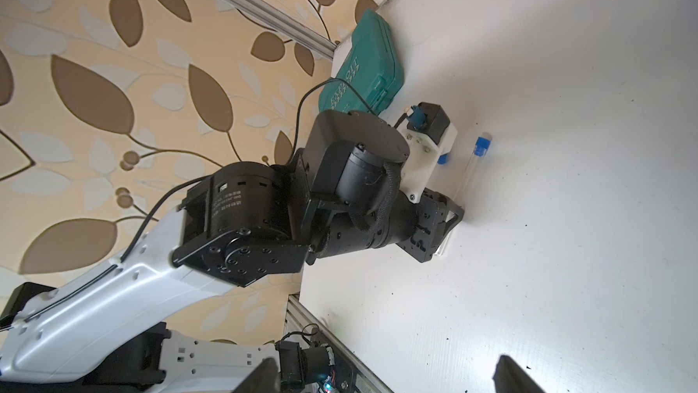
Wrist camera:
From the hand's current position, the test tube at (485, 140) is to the right.
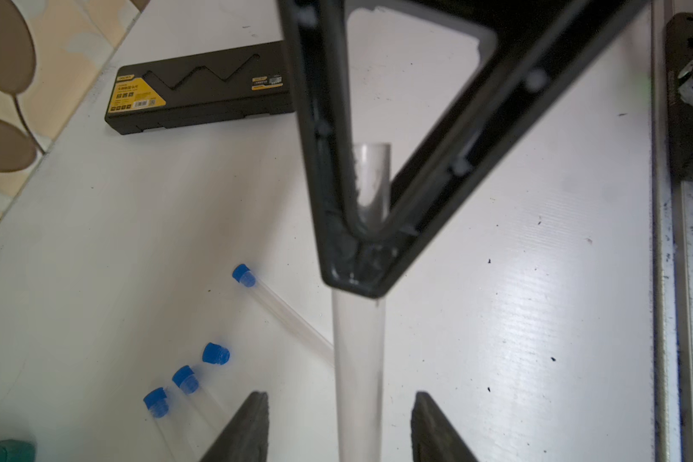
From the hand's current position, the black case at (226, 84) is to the left.
